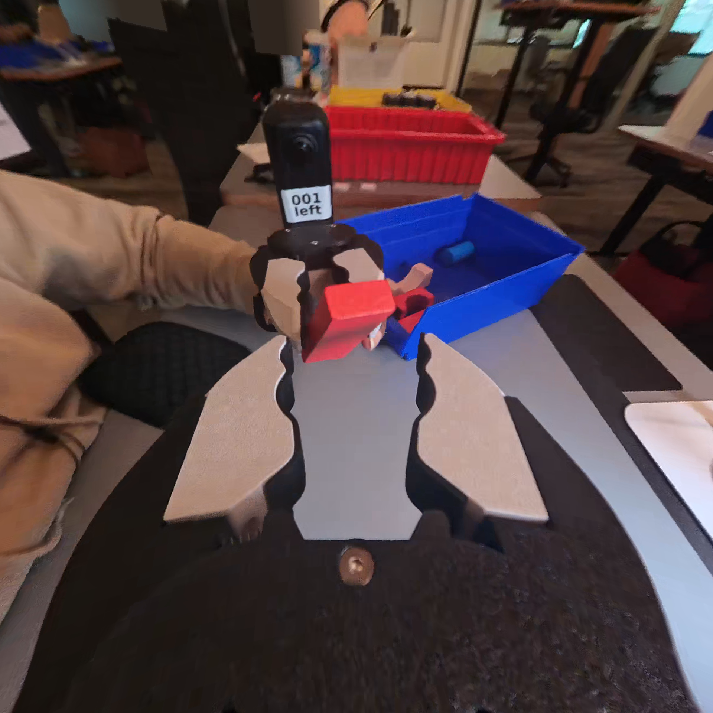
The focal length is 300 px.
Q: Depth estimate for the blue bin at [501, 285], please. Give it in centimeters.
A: 35.5 cm
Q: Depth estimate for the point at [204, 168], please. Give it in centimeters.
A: 94.7 cm
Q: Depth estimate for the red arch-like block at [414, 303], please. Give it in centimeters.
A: 44.5 cm
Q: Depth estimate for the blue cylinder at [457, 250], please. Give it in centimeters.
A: 52.2 cm
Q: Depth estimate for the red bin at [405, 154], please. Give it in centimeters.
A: 69.7 cm
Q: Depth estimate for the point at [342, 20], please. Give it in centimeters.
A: 115.9 cm
